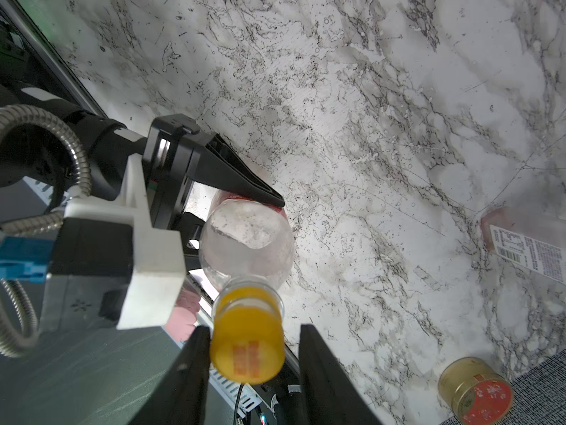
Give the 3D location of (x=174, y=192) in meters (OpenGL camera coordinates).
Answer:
(-0.071, 0.012, -0.148)

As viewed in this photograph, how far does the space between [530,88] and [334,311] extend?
15.38 inches

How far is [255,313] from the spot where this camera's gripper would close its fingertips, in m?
0.019

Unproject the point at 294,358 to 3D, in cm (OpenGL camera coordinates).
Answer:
(1.6, -22.1, -39.7)

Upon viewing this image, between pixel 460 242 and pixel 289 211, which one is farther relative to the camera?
pixel 460 242

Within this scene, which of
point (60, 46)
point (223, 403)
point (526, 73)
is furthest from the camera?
point (223, 403)

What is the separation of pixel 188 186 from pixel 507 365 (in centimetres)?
62.1

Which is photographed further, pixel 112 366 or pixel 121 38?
pixel 112 366

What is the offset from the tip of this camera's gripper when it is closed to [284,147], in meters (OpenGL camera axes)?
(0.010, 0.128, -0.214)

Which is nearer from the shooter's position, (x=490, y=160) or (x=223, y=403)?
(x=490, y=160)

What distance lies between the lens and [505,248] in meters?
0.368

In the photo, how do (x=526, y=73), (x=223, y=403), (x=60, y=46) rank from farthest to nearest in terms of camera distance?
(x=223, y=403) > (x=526, y=73) > (x=60, y=46)

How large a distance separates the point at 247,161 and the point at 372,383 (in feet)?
1.357

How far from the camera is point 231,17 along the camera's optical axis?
263mm

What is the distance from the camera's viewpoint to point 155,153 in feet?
0.448

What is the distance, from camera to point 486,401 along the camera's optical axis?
43.2cm

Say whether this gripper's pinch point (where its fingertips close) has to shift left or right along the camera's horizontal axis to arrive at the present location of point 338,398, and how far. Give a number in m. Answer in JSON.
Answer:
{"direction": "right", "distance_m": 0.024}

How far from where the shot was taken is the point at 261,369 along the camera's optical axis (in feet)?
0.273

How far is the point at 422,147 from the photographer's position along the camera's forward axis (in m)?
0.344

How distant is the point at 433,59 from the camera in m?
0.317

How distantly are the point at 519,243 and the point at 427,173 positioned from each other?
0.137m

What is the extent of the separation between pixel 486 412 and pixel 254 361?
559mm

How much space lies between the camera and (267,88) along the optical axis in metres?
0.289

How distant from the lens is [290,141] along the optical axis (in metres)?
0.310

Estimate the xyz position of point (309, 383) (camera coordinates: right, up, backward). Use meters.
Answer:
(0.008, -0.052, -0.080)

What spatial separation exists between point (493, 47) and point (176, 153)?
0.413 metres

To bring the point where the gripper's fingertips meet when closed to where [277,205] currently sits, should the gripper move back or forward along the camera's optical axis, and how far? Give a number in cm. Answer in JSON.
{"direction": "forward", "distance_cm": 8.3}
